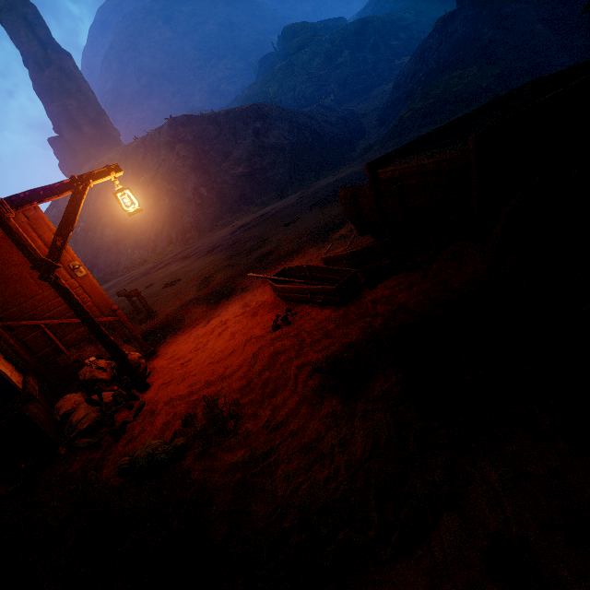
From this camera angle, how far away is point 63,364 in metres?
4.82

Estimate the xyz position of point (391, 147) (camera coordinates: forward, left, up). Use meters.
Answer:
(21.89, -7.15, 10.91)

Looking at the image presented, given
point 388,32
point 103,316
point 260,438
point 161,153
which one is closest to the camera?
point 260,438

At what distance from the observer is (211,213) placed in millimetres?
29016

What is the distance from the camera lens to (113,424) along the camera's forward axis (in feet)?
11.9

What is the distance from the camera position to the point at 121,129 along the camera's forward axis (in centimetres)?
7944

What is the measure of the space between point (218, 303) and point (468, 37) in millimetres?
30934

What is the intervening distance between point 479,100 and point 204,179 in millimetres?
24130

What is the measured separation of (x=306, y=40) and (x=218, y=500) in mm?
76005

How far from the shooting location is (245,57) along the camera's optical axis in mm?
79375

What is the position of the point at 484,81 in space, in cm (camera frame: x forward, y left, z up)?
(1914, -1229, 1385)

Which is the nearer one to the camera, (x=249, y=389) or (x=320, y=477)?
(x=320, y=477)

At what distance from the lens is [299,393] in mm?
3020

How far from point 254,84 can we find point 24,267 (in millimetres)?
72342

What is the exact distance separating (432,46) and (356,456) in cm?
3697

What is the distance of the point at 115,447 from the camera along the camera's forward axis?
3.60 metres

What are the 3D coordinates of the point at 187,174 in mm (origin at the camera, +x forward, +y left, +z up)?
(31641, 11519, 12903)

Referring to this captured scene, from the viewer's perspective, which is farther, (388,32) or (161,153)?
(388,32)

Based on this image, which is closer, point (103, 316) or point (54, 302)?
point (54, 302)

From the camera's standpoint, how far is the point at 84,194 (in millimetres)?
3977

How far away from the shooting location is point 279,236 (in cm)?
1087

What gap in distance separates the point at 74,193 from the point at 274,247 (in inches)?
241

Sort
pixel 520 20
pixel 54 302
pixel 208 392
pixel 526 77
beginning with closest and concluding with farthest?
pixel 208 392, pixel 54 302, pixel 526 77, pixel 520 20
